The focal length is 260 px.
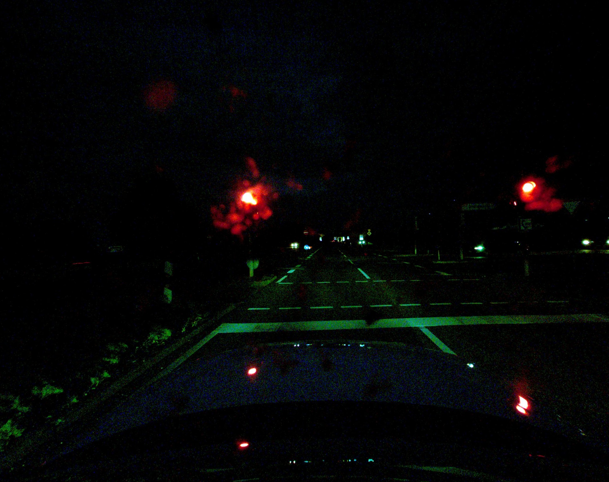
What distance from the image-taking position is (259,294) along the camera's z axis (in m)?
7.89

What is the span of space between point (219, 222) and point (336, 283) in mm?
30343

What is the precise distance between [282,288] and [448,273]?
785 centimetres

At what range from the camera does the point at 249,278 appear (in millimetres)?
10715

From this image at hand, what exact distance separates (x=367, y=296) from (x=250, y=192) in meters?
6.63

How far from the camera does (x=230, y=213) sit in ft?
119

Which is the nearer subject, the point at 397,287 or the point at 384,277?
the point at 397,287

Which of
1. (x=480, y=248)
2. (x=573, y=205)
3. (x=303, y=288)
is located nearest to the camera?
(x=303, y=288)

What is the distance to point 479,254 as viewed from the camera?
73.7 ft

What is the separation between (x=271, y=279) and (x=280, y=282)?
398 millimetres

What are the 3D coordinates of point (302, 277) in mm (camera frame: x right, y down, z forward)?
(-96, 1530, 11253)

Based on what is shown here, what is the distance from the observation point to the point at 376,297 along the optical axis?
7020 mm

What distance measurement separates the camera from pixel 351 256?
24984 millimetres

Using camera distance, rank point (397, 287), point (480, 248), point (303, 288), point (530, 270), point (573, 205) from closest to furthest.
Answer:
point (397, 287), point (303, 288), point (573, 205), point (530, 270), point (480, 248)

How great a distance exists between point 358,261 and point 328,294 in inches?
466

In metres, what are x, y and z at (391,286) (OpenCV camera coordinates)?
(2.79, 1.45, 8.35)

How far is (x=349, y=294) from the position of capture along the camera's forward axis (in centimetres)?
752

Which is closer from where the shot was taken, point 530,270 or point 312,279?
point 312,279

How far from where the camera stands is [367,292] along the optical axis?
757 centimetres

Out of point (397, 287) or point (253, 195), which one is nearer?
point (397, 287)

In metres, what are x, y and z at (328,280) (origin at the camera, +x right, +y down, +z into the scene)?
(0.95, 1.52, 10.45)

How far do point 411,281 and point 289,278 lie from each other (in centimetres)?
478

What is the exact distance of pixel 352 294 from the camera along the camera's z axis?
7.43m
